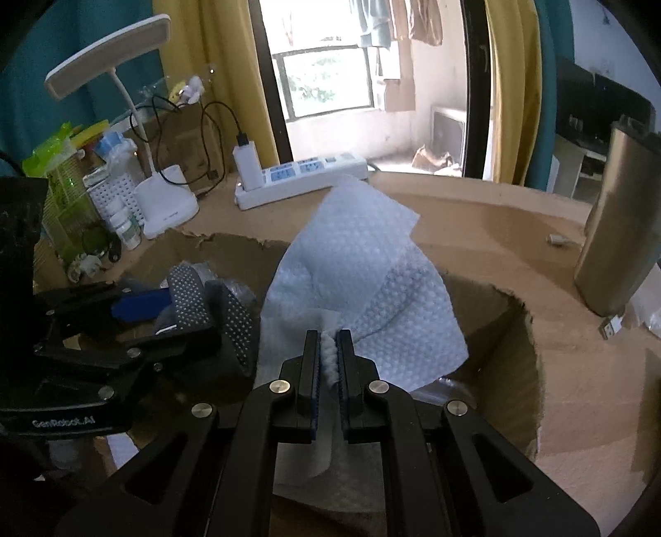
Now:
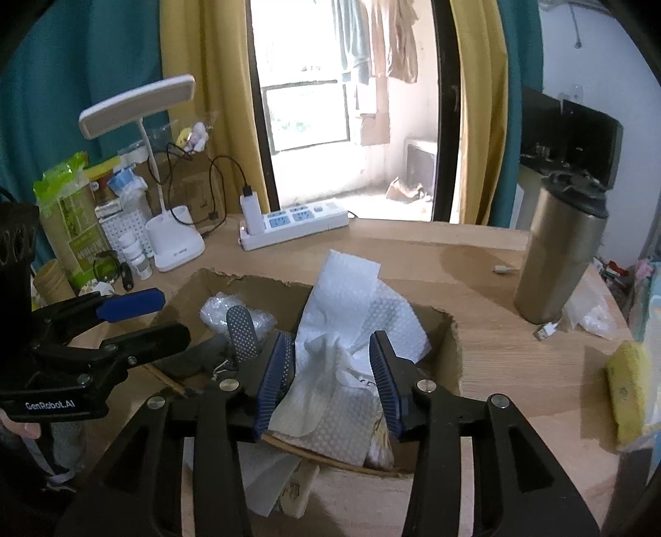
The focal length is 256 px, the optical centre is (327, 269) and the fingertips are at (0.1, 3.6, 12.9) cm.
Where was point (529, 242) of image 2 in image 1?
[602, 201]
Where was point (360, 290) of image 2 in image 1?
[376, 249]
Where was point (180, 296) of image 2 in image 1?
[142, 265]
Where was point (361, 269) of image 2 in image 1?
[381, 216]
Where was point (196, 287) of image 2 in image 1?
[163, 254]
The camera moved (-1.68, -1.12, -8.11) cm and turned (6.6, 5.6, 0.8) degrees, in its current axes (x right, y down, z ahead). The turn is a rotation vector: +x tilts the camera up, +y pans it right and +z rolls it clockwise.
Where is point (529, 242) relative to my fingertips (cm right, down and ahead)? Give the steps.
In image 1: (602, 201)
Lens distortion: too large to triangulate
Estimated depth ≈ 21.3 cm
Right of the camera ≈ 22.2 cm
Down from the camera ≈ -3.0 cm
Offset = (right, down, depth) - fingertips = (22.2, -3.0, 21.3) - (0.1, 3.6, 12.9) = (22.1, -6.6, 8.4) cm
Would the fingertips close on that exact spot? no
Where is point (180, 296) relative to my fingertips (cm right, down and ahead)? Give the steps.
In image 1: (142, 265)
Lens distortion: too large to triangulate
Estimated depth ≈ 23.7 cm
Right of the camera ≈ -15.5 cm
Down from the camera ≈ 2.8 cm
Offset = (right, down, depth) - fingertips = (-15.5, 2.8, 23.7) - (0.1, 3.6, 12.9) = (-15.6, -0.8, 10.8) cm
Would the fingertips close on that exact spot? no
